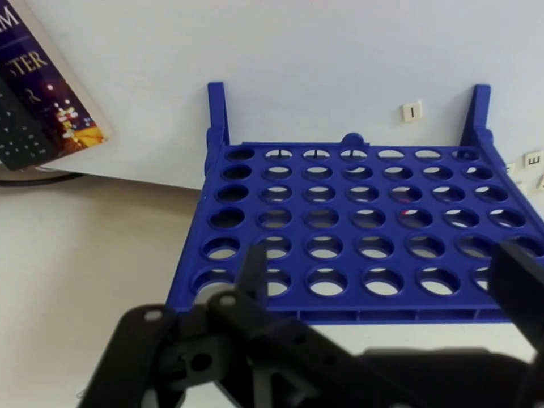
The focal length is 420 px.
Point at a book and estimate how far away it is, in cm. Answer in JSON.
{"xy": [1, 23], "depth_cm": 35.3}
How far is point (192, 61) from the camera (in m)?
0.394
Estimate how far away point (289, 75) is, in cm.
40.4
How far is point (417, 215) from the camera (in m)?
0.321
